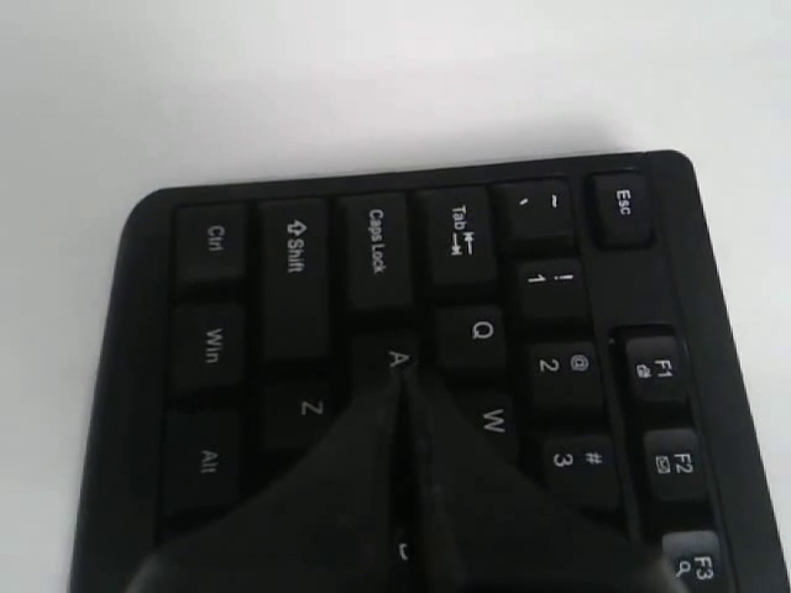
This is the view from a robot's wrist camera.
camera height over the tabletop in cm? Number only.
14.7
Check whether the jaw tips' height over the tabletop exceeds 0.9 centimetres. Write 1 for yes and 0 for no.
1
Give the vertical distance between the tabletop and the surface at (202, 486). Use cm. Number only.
1.6
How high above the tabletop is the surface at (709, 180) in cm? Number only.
0.0
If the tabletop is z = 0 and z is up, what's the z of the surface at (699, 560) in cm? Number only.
1.8
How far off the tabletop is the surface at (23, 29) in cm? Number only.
0.0
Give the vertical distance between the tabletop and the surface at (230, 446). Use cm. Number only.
1.6
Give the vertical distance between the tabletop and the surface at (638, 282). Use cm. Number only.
1.6
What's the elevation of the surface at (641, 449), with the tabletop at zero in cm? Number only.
1.8
